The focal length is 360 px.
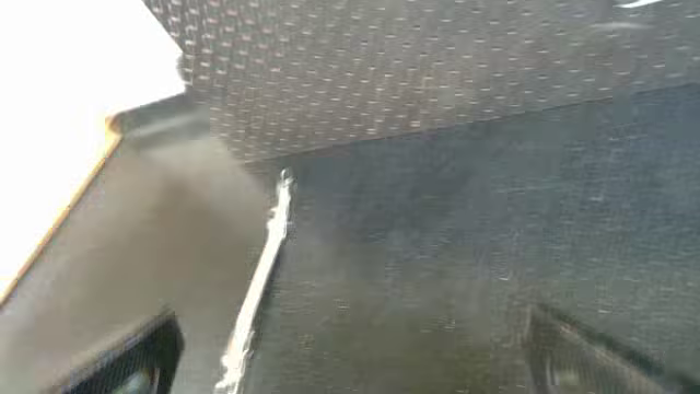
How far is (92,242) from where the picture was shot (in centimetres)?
49.2

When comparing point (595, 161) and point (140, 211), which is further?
point (140, 211)

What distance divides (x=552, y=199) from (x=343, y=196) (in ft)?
0.65

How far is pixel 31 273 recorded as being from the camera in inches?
19.51

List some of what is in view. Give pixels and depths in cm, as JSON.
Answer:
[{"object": "wrench", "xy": [260, 279], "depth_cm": 35.1}]

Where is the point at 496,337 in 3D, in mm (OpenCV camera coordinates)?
(108, 98, 248)

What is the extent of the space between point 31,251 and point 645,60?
2.615ft

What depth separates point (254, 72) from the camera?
0.37 m

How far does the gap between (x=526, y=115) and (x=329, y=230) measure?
23.2cm

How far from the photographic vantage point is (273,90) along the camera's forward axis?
38.4 centimetres

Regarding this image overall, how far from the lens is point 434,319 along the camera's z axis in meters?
0.27

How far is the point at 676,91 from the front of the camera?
320 millimetres

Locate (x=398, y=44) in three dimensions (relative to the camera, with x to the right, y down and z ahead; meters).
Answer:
(0.052, -0.143, 0.328)

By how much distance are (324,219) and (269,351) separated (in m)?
0.14

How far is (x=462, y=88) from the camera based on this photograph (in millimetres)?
349

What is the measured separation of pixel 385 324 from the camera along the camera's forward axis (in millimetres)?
281

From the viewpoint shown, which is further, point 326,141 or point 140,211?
point 140,211

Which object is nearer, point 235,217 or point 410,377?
point 410,377
